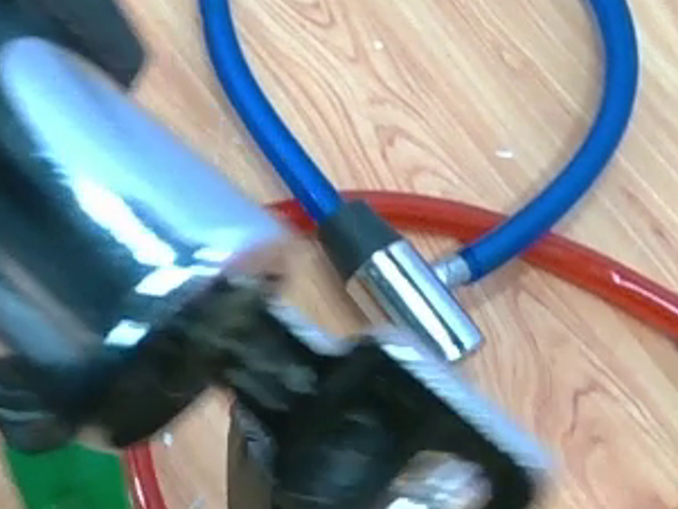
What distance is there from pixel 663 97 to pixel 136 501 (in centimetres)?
27.6

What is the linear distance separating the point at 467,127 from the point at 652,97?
0.284 ft

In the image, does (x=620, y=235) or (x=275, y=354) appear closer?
(x=275, y=354)

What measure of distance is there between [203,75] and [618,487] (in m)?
0.198

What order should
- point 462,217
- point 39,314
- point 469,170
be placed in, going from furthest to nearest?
point 469,170
point 462,217
point 39,314

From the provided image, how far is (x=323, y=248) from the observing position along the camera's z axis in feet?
1.101

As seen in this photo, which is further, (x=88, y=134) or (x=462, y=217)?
(x=462, y=217)

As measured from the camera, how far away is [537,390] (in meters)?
0.337

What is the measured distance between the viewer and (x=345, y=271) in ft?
1.017

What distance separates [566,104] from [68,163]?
0.363 m

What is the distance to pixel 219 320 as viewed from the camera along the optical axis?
0.199 ft

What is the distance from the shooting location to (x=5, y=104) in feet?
0.213

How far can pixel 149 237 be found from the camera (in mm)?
60

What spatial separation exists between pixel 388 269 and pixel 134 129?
240 millimetres

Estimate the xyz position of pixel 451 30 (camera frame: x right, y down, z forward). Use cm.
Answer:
(4.2, -8.9, 40.7)

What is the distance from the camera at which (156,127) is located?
0.067 meters

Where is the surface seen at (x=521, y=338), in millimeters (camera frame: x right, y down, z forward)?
(60, 29, 345)

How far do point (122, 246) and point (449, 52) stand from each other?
35.4 cm

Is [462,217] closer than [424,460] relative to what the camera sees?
No

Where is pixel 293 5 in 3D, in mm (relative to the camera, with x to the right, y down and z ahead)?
(-19, -97, 387)

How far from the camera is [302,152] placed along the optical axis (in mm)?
329

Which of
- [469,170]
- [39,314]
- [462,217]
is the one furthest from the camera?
[469,170]

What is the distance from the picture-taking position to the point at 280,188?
343 millimetres
